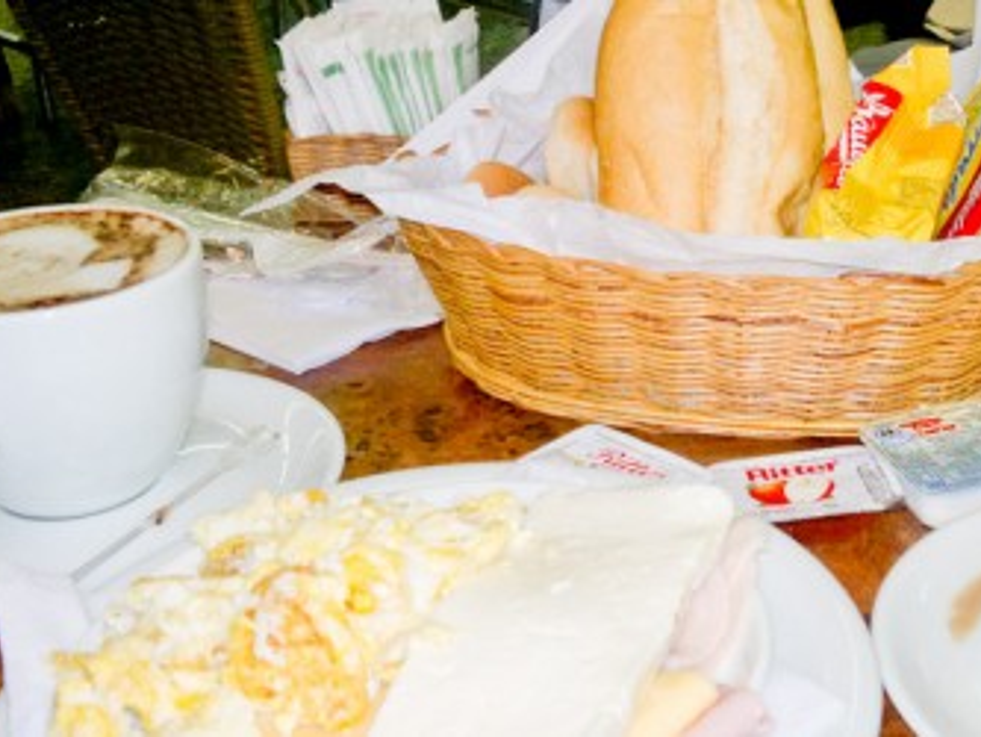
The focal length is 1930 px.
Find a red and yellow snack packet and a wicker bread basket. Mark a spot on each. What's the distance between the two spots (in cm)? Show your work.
Red and yellow snack packet: pixel (891, 154), depth ≈ 68.7 cm
Wicker bread basket: pixel (708, 331), depth ≈ 61.5 cm
Offset across the image ≈ 9.1 cm
Depth offset = 68.7 − 61.5 = 7.2 cm
Total distance = √(offset across the image² + depth offset²) = √(9.1² + 7.2²) = 11.6 cm
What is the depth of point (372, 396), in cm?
66.5
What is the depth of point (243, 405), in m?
0.645
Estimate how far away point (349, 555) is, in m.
0.489
